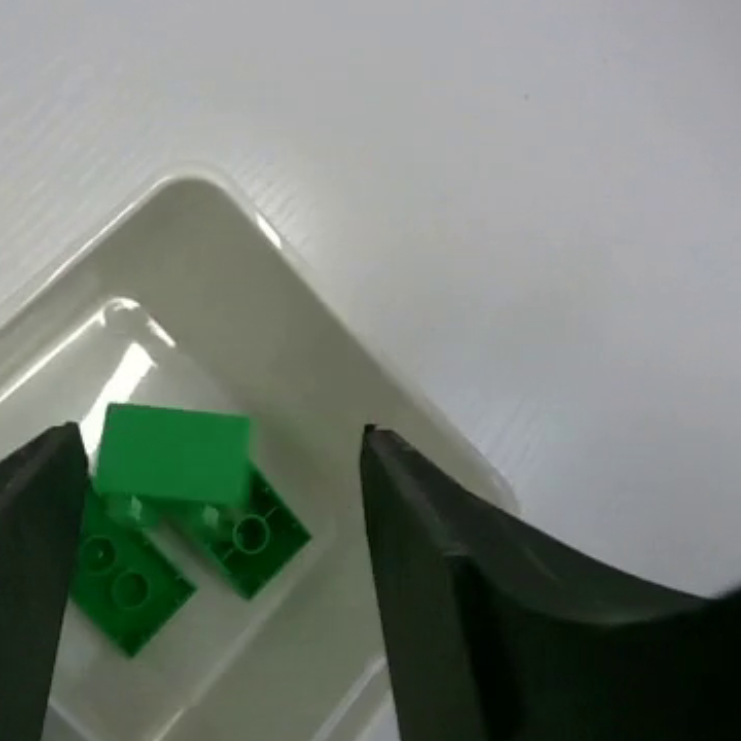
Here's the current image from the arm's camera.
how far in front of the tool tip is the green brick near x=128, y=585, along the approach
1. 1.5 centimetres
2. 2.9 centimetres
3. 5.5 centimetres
2

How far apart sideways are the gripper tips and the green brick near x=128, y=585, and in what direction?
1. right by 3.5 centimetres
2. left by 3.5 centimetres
2

